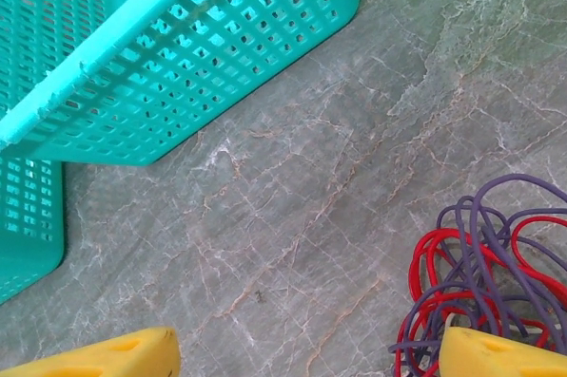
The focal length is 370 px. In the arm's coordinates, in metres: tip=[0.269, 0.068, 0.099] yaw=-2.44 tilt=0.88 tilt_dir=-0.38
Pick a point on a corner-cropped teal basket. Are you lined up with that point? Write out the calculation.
Corner-cropped teal basket: at (30, 183)
Going straight down, the gripper lands at: (399, 333)
Gap right in the picture ≈ -0.279 m
Gap up in the picture ≈ 0.108 m
Picture right, in the arm's axes = (cos(yaw), sin(yaw)) = (cos(-2.44), sin(-2.44)) = (-0.764, -0.645)
Picture up, in the arm's axes = (-sin(yaw), cos(yaw)) = (0.645, -0.764)
Move = gap right × picture right + gap up × picture up = -0.279 × (-0.764, -0.645) + 0.108 × (0.645, -0.764) = (0.283, 0.097) m
Goal = tip + move = (0.269, 0.068) + (0.283, 0.097) = (0.552, 0.165) m
Length of the move = √(0.283² + 0.097²) = 0.299 m
Lined up (within 0.02 m)? 0.299 ≥ 0.02, so no
